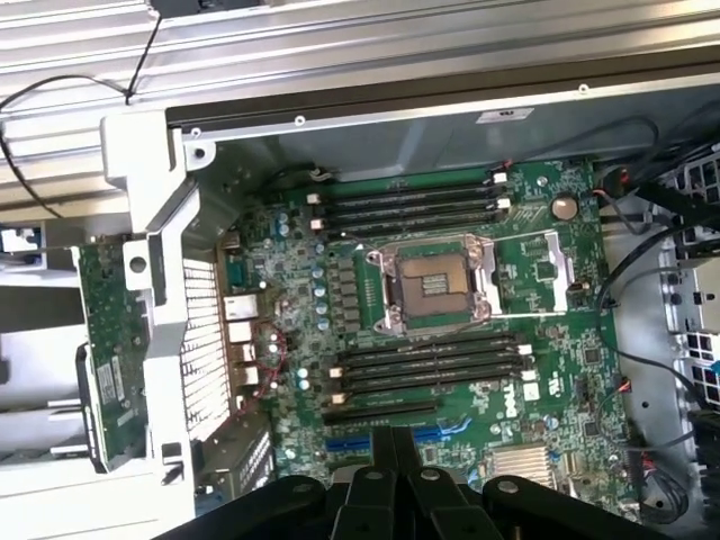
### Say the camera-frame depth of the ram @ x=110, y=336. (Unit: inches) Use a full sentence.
The ram @ x=110, y=336 is at a depth of 12.1 inches.

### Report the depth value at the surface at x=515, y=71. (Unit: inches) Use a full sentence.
The surface at x=515, y=71 has a depth from the camera of 8.2 inches.

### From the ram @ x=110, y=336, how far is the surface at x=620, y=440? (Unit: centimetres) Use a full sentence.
The distance of the ram @ x=110, y=336 from the surface at x=620, y=440 is about 39.8 centimetres.

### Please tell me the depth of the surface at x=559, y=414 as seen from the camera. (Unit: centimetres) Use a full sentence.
The estimated depth of the surface at x=559, y=414 from the camera is 35.4 centimetres.

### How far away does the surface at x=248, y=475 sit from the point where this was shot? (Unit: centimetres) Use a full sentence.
The estimated depth of the surface at x=248, y=475 from the camera is 27.7 centimetres.

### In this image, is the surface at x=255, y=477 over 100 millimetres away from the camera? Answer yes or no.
yes

